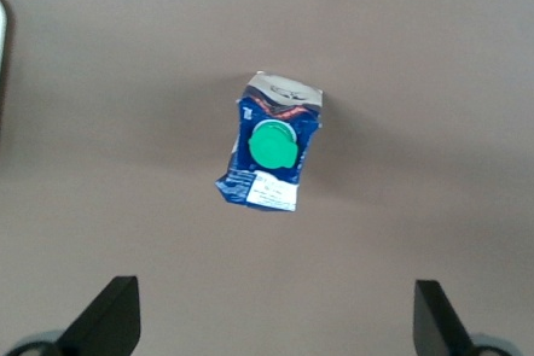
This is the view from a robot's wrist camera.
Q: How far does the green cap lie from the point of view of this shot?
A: Close to 0.331 m.
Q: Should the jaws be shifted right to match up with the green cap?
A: no
